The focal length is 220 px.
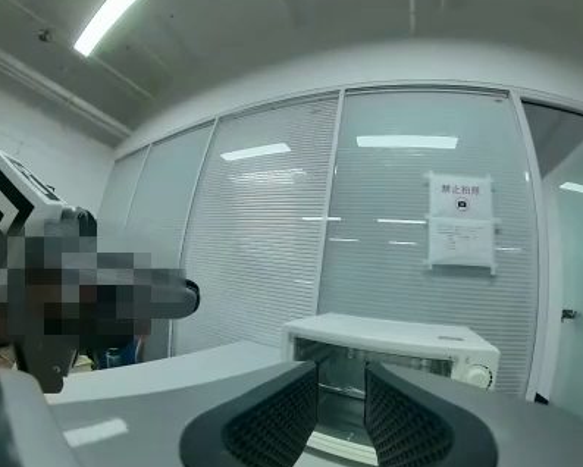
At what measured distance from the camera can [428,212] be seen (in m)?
0.91

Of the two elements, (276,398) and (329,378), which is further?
(329,378)

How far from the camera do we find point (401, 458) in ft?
0.18

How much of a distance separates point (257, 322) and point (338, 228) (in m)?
0.67

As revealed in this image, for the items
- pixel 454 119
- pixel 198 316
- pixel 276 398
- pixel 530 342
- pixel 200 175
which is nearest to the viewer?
pixel 276 398

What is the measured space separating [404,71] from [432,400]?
5.641 feet

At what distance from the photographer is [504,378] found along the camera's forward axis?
55.9 cm

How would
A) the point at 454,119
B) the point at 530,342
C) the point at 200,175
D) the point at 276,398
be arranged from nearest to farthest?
the point at 276,398
the point at 530,342
the point at 454,119
the point at 200,175

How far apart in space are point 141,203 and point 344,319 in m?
2.31

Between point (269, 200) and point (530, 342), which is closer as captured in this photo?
point (530, 342)

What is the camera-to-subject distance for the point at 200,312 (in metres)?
1.39

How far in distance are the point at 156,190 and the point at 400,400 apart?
239.3cm

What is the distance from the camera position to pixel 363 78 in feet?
4.23

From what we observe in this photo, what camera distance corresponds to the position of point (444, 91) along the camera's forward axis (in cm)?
101.9

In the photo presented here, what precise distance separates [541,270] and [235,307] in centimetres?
159.4

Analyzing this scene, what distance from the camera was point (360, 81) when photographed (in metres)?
1.29

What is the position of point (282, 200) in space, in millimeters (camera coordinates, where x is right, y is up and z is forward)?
(-53, 191, 1294)

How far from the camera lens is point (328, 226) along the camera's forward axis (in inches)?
44.32

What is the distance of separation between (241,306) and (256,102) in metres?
1.47

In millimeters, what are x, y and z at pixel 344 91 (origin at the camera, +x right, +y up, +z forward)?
(306, 930, 1304)

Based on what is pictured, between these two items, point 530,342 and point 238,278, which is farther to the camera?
point 238,278

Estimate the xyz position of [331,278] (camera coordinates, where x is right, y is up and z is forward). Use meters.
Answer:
(0.190, -0.218, 1.053)

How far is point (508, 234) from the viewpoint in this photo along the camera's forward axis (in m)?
0.71
